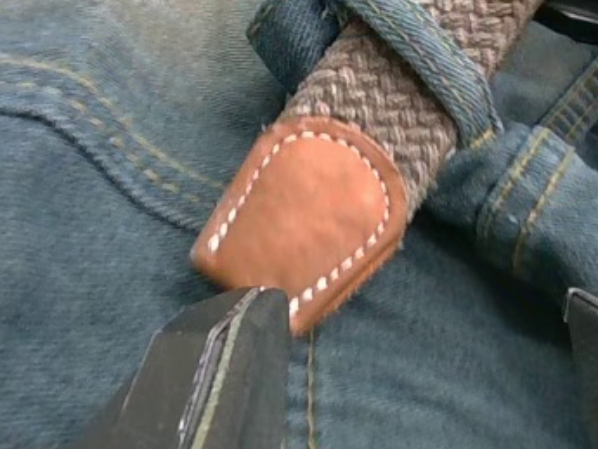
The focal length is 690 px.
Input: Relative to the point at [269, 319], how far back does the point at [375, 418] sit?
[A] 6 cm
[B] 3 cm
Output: B
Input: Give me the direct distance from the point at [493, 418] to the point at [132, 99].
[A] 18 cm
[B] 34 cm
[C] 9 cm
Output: C
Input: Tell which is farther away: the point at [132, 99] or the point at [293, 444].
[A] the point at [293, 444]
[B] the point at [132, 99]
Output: B
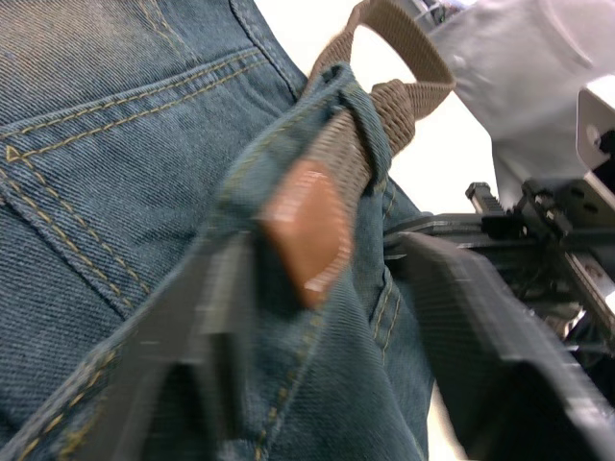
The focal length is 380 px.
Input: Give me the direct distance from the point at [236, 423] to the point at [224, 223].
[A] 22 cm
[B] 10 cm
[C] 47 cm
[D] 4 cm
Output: D
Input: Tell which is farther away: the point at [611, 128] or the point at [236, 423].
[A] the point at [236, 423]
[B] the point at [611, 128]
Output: B
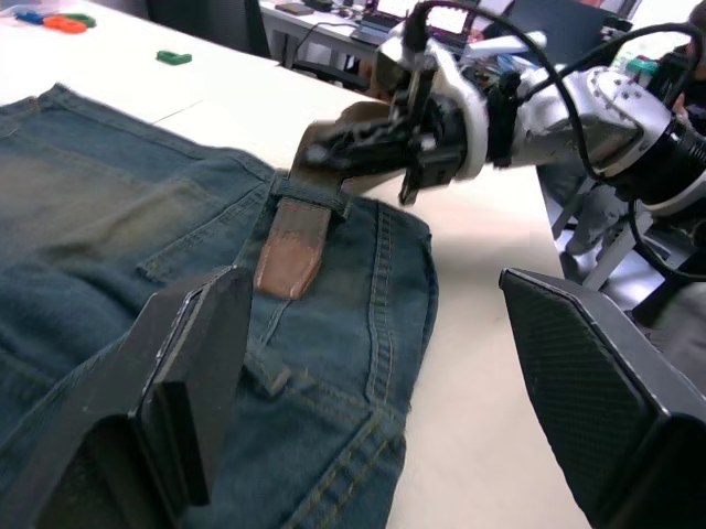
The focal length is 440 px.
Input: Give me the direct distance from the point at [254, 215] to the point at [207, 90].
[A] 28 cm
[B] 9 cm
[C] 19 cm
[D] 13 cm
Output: A
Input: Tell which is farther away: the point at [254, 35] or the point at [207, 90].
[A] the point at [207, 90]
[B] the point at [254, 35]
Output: B
